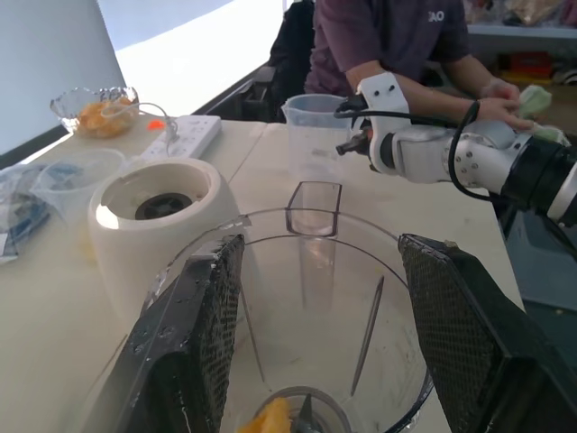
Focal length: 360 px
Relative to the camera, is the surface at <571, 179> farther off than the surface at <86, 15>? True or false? False.
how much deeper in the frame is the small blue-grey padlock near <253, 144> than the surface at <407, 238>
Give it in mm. Not visible.
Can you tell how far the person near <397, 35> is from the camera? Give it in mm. 852
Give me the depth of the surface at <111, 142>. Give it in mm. 671
